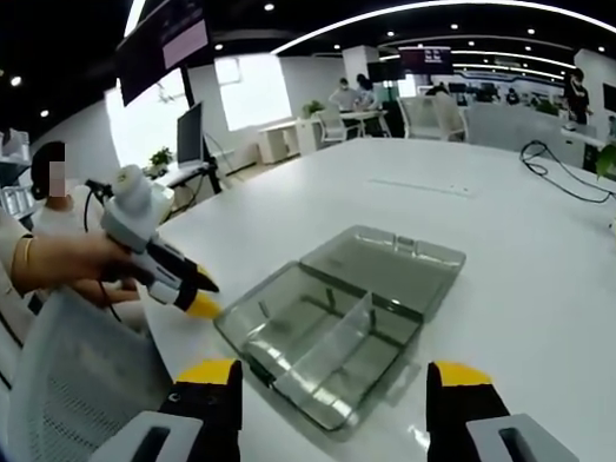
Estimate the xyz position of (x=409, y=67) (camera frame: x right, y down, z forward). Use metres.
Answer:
(1.048, -1.851, 2.169)

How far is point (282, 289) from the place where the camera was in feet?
0.895

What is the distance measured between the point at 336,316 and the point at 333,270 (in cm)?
5.3

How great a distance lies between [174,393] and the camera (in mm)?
71

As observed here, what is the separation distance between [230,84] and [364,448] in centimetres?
562.8

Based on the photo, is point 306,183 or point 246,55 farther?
point 246,55

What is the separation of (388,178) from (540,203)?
379 millimetres

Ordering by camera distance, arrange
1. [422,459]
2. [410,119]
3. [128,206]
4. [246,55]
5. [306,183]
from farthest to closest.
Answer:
[246,55]
[410,119]
[306,183]
[128,206]
[422,459]

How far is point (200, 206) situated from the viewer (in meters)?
0.748

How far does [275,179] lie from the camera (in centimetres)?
80.6

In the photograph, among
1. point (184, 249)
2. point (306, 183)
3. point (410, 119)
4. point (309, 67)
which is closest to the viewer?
point (184, 249)

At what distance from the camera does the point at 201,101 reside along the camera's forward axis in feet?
2.512

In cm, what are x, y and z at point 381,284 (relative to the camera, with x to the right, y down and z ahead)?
(7.4, 5.5, 24.3)

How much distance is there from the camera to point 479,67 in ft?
13.247

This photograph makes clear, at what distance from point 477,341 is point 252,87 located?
5.681 meters

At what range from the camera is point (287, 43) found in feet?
14.543

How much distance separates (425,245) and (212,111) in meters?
5.205

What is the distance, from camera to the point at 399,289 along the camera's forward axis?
23.1 centimetres

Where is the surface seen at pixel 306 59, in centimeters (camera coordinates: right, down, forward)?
(-15.2, -422.7, 508.6)

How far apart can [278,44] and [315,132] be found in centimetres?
293.3

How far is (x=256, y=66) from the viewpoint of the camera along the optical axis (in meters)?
4.563

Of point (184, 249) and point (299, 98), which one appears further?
point (299, 98)
